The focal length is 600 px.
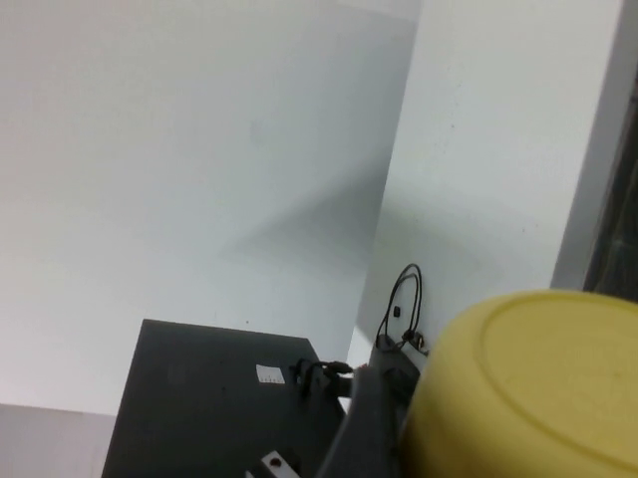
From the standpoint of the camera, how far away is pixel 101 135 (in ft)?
3.327

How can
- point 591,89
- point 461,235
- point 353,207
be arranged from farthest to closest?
point 353,207, point 461,235, point 591,89

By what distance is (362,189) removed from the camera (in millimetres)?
1162

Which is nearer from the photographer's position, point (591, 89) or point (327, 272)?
point (591, 89)

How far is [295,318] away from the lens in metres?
1.203

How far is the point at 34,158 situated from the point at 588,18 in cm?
84.1

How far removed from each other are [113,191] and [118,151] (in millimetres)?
70

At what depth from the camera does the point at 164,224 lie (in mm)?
1079

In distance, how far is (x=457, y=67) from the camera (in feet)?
3.044

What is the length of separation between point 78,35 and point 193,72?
0.607 feet

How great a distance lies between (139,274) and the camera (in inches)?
43.15

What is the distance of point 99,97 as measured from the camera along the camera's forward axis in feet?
3.269

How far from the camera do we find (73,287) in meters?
1.079

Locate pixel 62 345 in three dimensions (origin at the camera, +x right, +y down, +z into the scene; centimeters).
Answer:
(-45.6, 17.7, 110.6)

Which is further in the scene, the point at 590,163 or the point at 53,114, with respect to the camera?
the point at 53,114

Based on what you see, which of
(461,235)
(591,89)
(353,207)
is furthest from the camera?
(353,207)

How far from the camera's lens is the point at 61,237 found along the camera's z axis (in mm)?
1050

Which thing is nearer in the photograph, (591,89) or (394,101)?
(591,89)

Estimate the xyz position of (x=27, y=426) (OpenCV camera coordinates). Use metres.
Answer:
(-0.532, 0.334, 1.132)

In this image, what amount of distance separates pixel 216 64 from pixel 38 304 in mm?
527

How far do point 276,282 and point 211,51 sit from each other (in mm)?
438

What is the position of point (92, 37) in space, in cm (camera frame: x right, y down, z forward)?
(-35.2, -33.8, 96.9)

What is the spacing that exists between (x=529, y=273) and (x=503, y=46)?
1.041 feet
